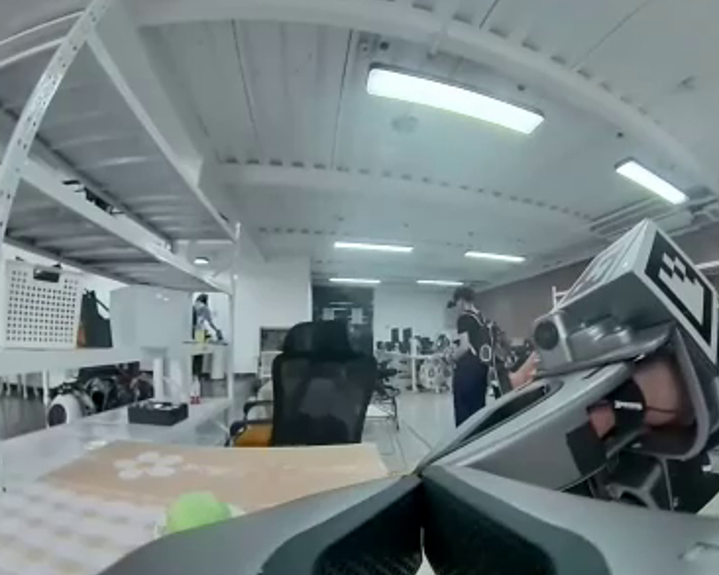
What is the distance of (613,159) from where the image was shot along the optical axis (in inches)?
87.80

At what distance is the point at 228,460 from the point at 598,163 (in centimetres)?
368.0

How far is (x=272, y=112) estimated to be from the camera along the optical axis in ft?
7.539

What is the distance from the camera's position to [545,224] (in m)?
3.850

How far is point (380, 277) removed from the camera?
5.206 m

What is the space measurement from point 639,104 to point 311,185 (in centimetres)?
313.1

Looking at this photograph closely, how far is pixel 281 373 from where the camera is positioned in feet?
4.284

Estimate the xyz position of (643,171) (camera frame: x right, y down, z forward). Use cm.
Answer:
(234.2, -106.8, 177.1)

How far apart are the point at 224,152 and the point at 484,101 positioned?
2456 millimetres

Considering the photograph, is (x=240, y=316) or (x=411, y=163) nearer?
(x=411, y=163)

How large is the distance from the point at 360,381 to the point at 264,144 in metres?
2.539

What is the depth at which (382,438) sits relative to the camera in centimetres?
305.1

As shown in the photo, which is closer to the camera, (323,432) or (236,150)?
(323,432)

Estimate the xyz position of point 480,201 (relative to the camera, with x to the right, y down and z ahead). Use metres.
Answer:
(1.465, -1.100, 3.423)

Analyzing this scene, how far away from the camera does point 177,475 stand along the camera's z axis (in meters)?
0.549

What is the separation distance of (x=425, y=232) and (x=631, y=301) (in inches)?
188.50

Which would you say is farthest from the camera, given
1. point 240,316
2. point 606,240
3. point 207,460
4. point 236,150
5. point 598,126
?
point 240,316

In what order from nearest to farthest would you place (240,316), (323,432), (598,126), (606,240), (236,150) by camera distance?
1. (323,432)
2. (598,126)
3. (236,150)
4. (606,240)
5. (240,316)

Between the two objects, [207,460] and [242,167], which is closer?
[207,460]

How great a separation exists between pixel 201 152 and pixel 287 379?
8.029 feet

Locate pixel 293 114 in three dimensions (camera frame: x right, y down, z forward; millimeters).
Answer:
(-570, -1432, 2316)

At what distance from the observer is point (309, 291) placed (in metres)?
5.593

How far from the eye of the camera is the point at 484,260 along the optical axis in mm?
5043
